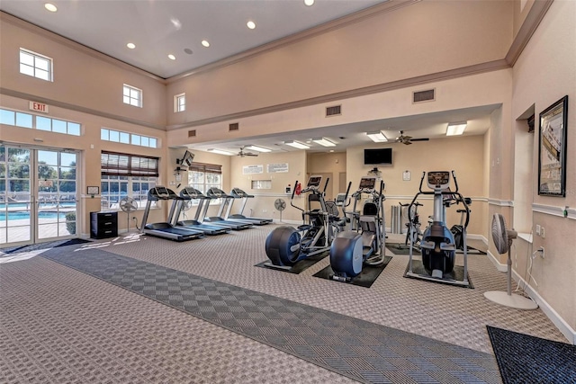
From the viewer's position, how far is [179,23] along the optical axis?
6578 mm

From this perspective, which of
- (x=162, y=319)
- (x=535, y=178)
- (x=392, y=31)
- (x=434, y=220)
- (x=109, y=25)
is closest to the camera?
(x=162, y=319)

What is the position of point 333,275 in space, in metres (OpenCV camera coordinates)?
(0.71, 1.30, 4.12)

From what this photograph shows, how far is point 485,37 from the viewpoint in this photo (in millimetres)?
4691

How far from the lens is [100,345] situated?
91.2 inches

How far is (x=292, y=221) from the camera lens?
10.9 metres

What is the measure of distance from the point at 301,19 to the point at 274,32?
87 centimetres

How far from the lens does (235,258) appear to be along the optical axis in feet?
17.4

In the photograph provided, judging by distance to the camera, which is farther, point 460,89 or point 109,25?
point 109,25

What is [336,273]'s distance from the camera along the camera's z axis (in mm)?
4086

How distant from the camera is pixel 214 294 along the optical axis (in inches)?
137

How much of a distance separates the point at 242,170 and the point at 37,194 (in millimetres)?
7033

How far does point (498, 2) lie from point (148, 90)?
9.43m

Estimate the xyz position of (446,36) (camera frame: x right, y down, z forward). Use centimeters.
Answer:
(302, -296, 502)

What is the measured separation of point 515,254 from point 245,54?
7.76 meters

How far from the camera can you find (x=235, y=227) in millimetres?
8836

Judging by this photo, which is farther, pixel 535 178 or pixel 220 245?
pixel 220 245

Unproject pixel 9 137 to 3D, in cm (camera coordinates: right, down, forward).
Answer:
(-629, -124, 597)

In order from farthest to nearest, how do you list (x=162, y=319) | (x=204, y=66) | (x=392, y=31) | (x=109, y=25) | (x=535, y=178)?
(x=204, y=66), (x=109, y=25), (x=392, y=31), (x=535, y=178), (x=162, y=319)

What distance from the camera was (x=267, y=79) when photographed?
7.30 meters

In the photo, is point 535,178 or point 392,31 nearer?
point 535,178

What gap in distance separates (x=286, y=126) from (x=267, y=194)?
16.1 feet

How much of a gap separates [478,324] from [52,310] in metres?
4.63
